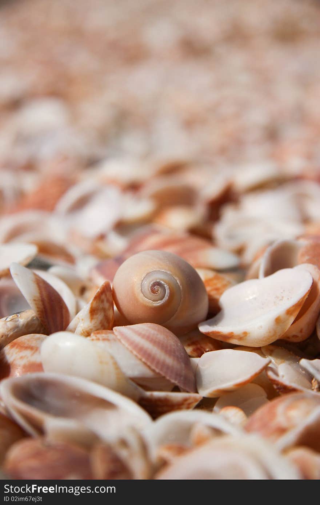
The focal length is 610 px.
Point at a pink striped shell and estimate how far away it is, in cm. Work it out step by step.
Location: (159, 352)
Endpoints: (115, 327), (195, 383)
Size in the image = √((195 - 115)² + (383 - 327)²) = 98 px
Actual size ≈ 1.8 cm
Depth = focal length × actual size / size in the image = 610 × 1.8 / 98 = 11.2 cm
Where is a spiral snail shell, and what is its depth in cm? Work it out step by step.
Location: (160, 291)
Endpoints: (116, 273), (207, 311)
Size in the image = √((207 - 116)² + (311 - 273)²) = 99 px
Actual size ≈ 2.0 cm
Depth = focal length × actual size / size in the image = 610 × 2.0 / 99 = 12.3 cm
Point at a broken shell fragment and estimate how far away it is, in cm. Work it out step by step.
Location: (260, 308)
Endpoints: (210, 336), (312, 279)
Size in the image = √((312 - 210)² + (336 - 279)²) = 117 px
Actual size ≈ 2.4 cm
Depth = focal length × actual size / size in the image = 610 × 2.4 / 117 = 12.5 cm
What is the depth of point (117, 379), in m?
0.108
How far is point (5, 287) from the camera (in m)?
0.139
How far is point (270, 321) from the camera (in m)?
0.121
